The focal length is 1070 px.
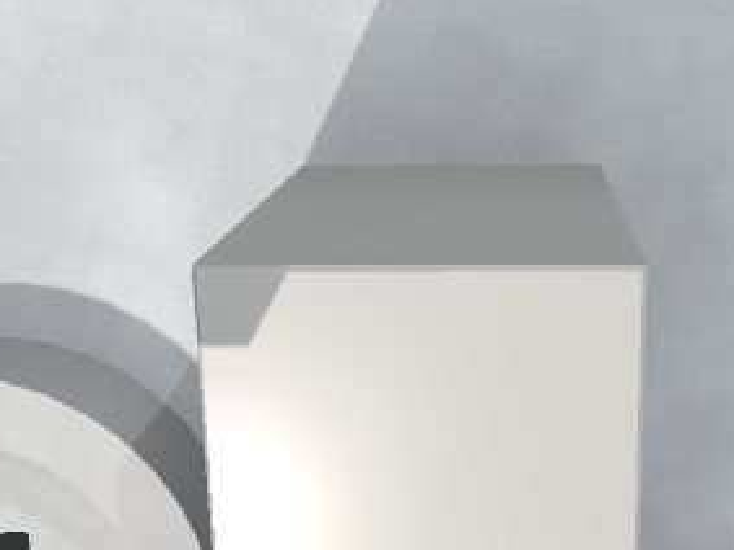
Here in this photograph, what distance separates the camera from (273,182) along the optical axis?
23.9 centimetres

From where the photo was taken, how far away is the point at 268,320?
156 mm

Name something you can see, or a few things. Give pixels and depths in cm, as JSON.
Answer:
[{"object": "box", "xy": [426, 437], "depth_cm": 15.8}]

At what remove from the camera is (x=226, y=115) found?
23.6cm

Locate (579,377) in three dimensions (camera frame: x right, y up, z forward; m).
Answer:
(0.031, -0.015, 0.152)

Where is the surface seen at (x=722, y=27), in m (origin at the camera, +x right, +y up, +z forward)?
(0.075, 0.052, 0.217)

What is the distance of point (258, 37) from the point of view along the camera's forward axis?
0.756 feet

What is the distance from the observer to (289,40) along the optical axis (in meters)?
0.230

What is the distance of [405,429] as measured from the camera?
158 millimetres

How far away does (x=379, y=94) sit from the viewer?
230 mm

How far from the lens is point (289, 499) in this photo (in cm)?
16.3
